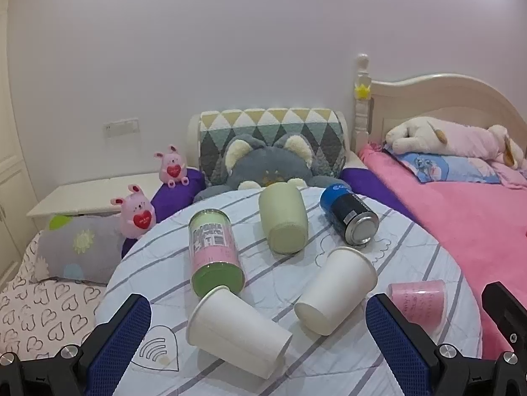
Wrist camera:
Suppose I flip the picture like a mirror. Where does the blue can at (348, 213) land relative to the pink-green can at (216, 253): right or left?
left
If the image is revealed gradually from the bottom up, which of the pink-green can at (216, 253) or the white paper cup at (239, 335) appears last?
the pink-green can
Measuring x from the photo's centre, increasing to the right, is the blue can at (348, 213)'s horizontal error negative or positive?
positive
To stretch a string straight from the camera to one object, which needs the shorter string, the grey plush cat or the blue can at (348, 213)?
the blue can
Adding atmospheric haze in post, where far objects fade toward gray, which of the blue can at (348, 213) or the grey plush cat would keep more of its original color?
the blue can
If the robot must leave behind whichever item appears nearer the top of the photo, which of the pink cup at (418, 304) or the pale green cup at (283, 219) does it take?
the pink cup
